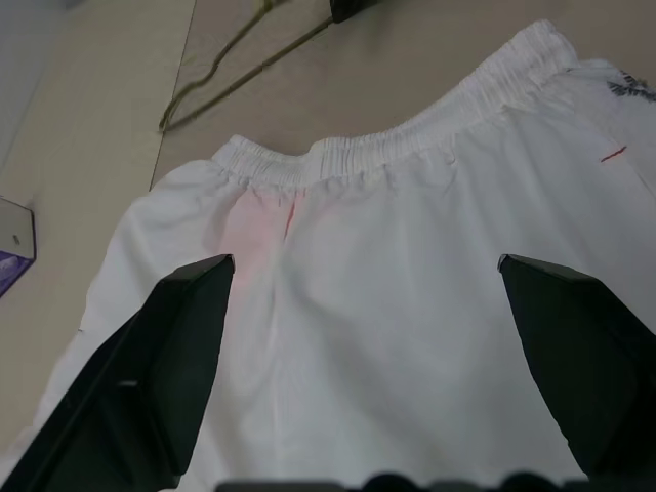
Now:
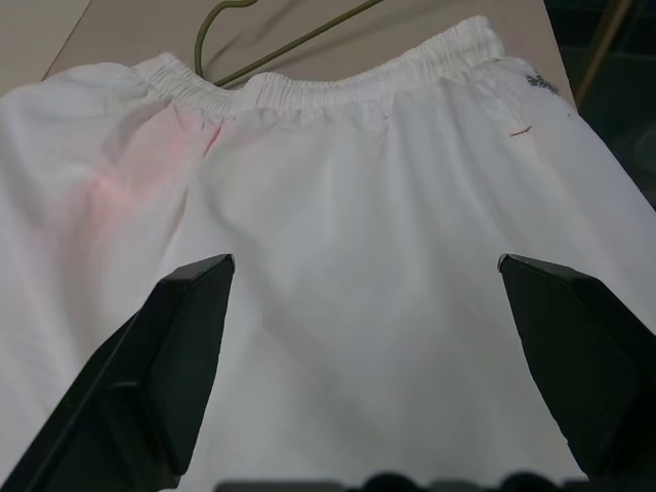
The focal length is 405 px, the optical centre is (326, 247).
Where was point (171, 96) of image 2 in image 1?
[248, 178]
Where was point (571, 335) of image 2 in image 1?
on the gripper
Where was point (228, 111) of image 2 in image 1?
[299, 181]
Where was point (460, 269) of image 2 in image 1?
hidden
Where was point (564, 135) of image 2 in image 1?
out of view
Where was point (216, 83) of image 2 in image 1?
[284, 152]
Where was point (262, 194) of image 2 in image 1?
[339, 272]
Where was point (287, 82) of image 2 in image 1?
[345, 143]
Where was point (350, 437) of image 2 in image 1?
out of view
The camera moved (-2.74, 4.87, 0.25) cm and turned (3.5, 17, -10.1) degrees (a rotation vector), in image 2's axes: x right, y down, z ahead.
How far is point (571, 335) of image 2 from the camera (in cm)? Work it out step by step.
Same point in image 1: it moves with the camera, so can't triangulate
Depth by eye ~ 7.5 cm
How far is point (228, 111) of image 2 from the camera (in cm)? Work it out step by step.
Same point in image 1: (299, 181)
Lens distortion: small
Without the rotation = (299, 181) rotated by (-3.5, -17, 10.1) degrees = (184, 188)
Disparity in y = 188 - 111 = 77 px
Pixels from centre = 188 - 247 = -59 px
Depth = (focal length * move down - pixels from centre * move ahead) / disparity = (405 * 4.87 - (-59) * 0.25) / 77 = (1972.35 - (-14.75)) / 77 = 1987.1 / 77 = 25.8 cm
